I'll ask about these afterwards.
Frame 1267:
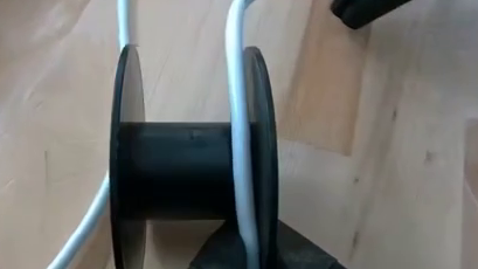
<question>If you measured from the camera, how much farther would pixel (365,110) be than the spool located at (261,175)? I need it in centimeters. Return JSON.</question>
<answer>{"result_cm": 7.0}</answer>
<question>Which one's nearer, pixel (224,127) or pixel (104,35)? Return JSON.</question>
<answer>{"result": "pixel (224,127)"}</answer>
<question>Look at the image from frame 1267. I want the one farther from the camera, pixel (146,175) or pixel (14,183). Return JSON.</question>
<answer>{"result": "pixel (14,183)"}</answer>
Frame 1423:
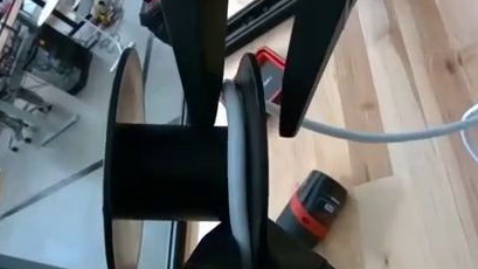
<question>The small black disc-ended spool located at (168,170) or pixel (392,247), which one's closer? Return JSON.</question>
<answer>{"result": "small black disc-ended spool located at (168,170)"}</answer>
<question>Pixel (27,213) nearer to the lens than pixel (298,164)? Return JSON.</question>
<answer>{"result": false}</answer>
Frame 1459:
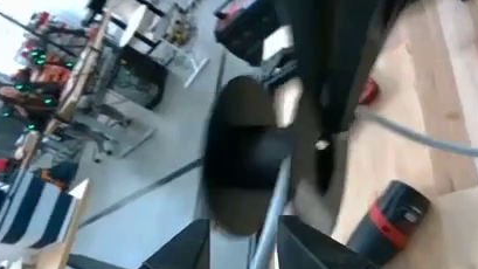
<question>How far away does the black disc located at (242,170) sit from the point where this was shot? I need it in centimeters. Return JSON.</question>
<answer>{"result_cm": 15.1}</answer>
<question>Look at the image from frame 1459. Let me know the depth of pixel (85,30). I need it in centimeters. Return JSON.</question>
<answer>{"result_cm": 455.5}</answer>
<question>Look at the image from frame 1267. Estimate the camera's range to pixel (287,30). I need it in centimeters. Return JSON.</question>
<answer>{"result_cm": 18.0}</answer>
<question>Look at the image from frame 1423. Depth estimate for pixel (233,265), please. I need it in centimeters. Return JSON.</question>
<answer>{"result_cm": 7.1}</answer>
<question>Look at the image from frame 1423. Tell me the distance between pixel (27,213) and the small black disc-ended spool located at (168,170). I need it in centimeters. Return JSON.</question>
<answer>{"result_cm": 403.3}</answer>
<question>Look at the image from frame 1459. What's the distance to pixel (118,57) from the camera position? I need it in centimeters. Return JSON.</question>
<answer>{"result_cm": 413.9}</answer>
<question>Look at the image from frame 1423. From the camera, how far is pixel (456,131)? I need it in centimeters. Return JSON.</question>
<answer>{"result_cm": 37.4}</answer>
